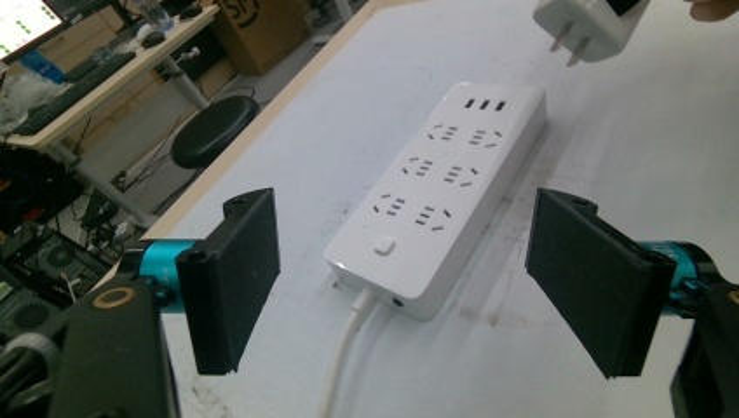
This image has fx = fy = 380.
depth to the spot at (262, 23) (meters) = 2.34
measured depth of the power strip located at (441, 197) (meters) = 0.27
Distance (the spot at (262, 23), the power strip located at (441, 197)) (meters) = 2.48
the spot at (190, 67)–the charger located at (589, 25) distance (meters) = 2.59
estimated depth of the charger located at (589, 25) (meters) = 0.24
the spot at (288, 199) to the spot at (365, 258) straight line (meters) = 0.16
